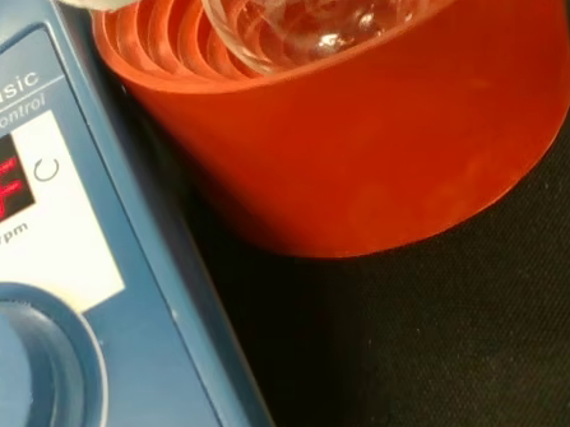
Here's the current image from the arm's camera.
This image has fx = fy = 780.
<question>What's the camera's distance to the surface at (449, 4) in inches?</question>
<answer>4.9</answer>
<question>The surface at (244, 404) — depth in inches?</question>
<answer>4.5</answer>
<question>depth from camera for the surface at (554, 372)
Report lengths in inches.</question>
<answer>5.2</answer>
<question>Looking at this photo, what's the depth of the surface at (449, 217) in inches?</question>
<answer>6.1</answer>
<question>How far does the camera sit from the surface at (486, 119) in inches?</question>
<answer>5.6</answer>
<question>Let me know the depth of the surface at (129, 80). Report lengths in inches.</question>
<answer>5.7</answer>
